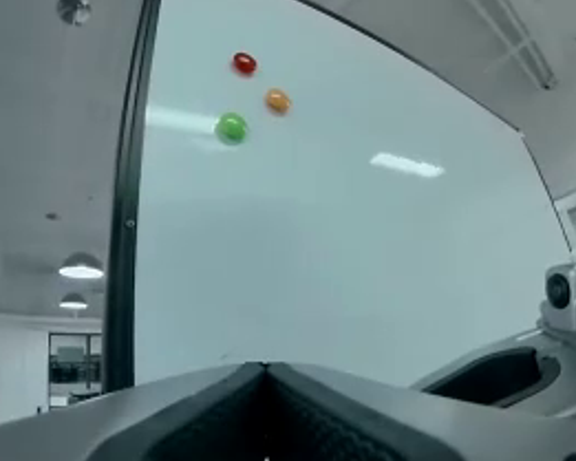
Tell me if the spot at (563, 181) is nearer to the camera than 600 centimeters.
yes
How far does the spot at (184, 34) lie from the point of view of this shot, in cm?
About 32.3 centimeters.
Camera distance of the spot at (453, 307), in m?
Roughly 0.407 meters.
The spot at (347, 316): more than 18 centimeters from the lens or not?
yes
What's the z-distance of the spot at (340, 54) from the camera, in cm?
It's 49.5 centimeters away.
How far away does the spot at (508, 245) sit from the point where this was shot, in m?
That's 0.586 meters.
